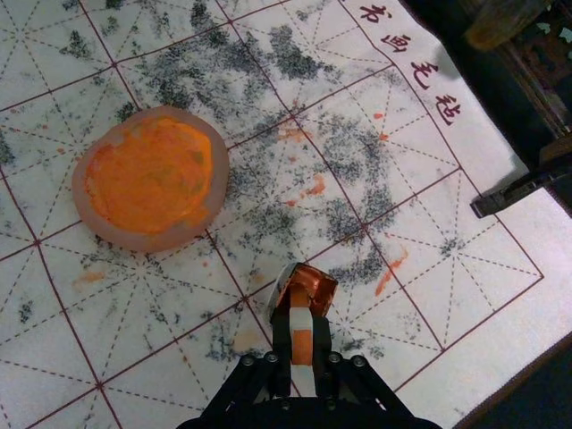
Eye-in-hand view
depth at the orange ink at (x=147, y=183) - 23.1 centimeters
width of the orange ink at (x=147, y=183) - 7.9 centimeters
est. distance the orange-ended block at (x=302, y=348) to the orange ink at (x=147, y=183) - 15.0 centimeters
